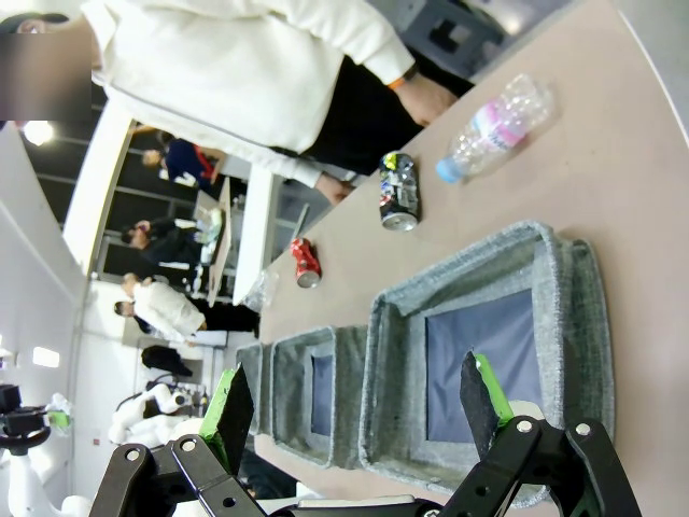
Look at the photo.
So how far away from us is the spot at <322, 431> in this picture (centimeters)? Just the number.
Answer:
71.8
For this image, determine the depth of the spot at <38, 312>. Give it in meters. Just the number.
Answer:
3.126
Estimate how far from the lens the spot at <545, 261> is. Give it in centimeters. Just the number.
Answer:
27.7
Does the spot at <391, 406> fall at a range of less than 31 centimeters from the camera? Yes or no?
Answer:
no
